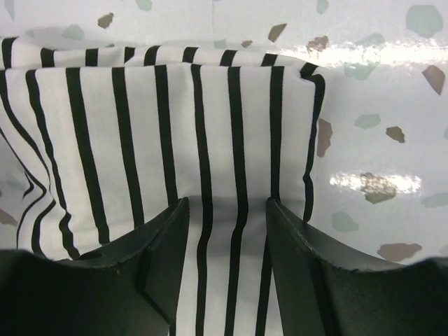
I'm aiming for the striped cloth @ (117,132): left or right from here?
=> left
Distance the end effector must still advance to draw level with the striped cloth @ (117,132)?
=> 0.8 inches
